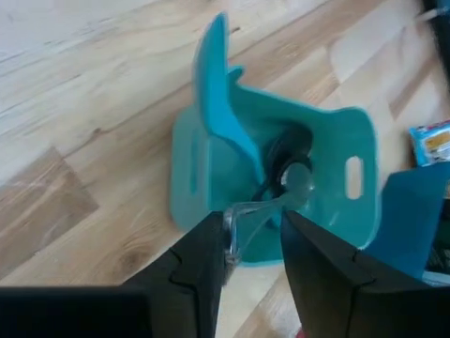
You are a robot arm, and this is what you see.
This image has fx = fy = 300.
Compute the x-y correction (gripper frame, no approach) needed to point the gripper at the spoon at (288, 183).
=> right: 0.034 m; down: 0.030 m
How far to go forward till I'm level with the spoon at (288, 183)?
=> approx. 0.114 m
